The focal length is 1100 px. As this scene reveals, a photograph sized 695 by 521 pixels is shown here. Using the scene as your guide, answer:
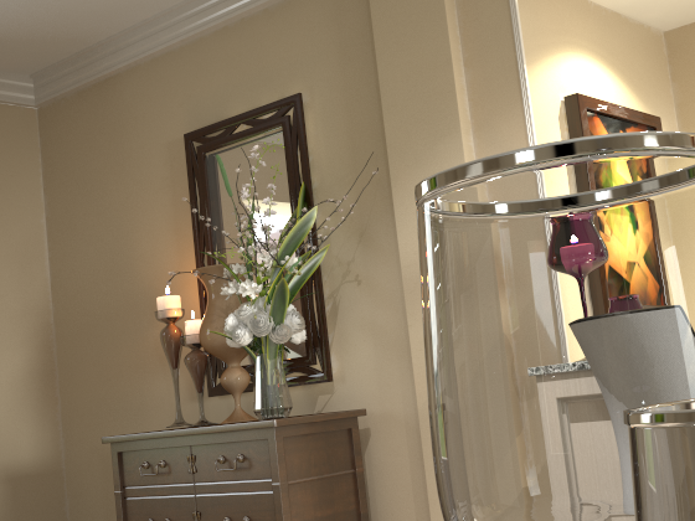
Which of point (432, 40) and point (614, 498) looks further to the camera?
point (432, 40)

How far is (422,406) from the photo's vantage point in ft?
11.1

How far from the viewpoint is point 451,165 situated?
10.9 ft

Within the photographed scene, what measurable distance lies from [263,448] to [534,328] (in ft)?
8.59

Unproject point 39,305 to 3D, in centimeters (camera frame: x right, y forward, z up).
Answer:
(-131, 467, -19)

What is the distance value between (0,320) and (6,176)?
2.03 feet

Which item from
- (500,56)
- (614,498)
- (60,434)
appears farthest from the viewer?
(60,434)

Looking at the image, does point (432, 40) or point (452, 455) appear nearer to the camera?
point (452, 455)

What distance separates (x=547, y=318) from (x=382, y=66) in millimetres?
2857

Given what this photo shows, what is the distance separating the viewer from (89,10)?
4098mm

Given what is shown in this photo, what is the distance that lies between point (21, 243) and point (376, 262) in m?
1.83

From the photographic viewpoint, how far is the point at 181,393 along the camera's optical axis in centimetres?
416

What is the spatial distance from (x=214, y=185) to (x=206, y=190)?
0.13 feet

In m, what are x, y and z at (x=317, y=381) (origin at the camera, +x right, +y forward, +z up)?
(-0.10, 3.68, -0.41)

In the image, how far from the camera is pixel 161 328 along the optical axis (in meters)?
4.25

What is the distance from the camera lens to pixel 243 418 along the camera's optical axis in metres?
3.64

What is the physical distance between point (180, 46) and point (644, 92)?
174 centimetres

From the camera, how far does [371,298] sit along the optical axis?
3.59 m

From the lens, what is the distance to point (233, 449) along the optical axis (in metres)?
3.35

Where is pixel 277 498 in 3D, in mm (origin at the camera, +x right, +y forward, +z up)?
(-205, 3210, -694)

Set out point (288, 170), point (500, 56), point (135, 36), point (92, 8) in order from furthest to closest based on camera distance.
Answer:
point (135, 36) → point (92, 8) → point (288, 170) → point (500, 56)

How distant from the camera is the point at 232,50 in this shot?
404 cm

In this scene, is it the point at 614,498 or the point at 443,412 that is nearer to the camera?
the point at 614,498
